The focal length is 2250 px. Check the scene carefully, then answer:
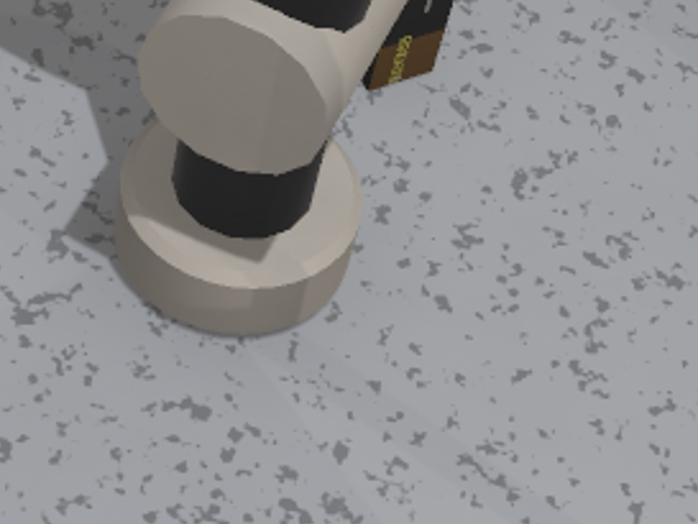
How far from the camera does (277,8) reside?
0.684 m

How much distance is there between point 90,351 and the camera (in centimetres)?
77.6

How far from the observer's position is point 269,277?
2.515 ft

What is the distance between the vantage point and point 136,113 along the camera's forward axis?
845 mm

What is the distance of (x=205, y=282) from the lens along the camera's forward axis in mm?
765

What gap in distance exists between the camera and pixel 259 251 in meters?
0.770

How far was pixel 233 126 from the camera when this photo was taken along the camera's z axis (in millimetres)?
713
